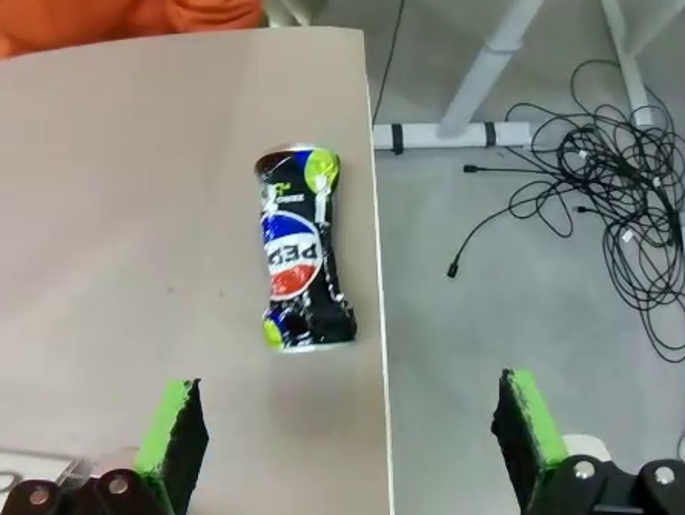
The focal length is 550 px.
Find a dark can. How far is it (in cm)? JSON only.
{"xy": [297, 248], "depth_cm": 28.7}
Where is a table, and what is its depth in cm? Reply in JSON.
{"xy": [80, 234], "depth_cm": 33.1}
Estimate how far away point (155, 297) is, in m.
0.325
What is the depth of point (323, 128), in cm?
35.3
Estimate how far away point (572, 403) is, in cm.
114.4
